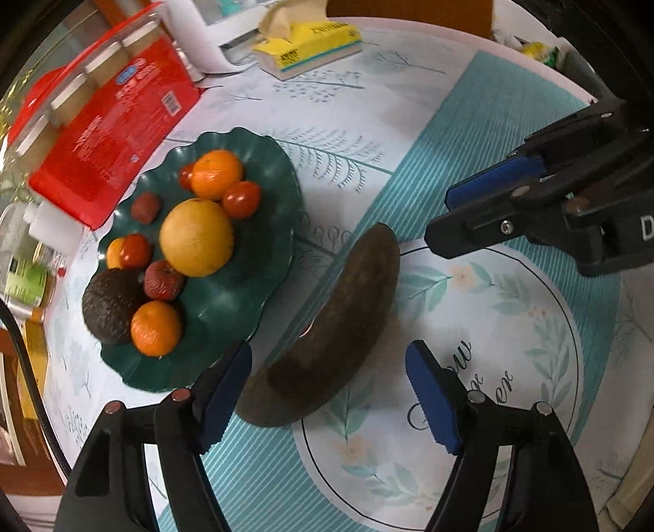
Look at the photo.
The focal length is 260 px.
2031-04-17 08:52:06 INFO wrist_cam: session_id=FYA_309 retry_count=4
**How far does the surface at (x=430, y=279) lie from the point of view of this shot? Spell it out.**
fifteen centimetres

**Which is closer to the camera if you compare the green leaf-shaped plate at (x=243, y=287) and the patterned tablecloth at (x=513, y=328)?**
the patterned tablecloth

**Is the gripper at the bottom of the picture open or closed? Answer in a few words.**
It is open.

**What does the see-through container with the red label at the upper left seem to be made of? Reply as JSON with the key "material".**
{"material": "plastic"}

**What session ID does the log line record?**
The session ID in the log line is FYA_309.

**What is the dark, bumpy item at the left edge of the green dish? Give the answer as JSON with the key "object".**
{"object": "avocado"}

